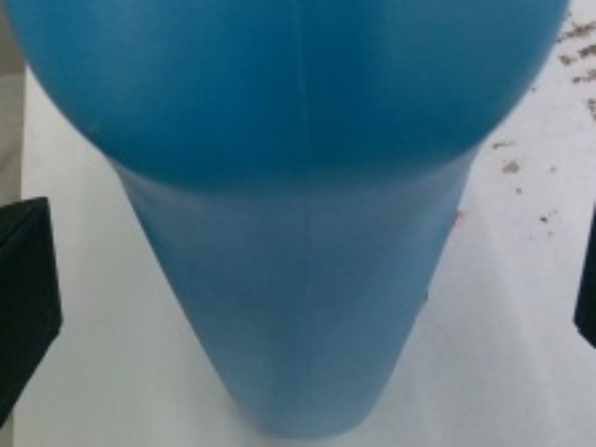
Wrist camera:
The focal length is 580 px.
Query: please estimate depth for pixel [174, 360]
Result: Approximately 19.0cm.
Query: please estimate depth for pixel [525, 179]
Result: Approximately 21.8cm.
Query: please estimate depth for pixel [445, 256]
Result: Approximately 20.5cm.
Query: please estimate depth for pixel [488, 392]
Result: Approximately 18.6cm.
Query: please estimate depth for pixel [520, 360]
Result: Approximately 19.0cm.
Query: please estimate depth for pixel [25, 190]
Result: Approximately 21.8cm.
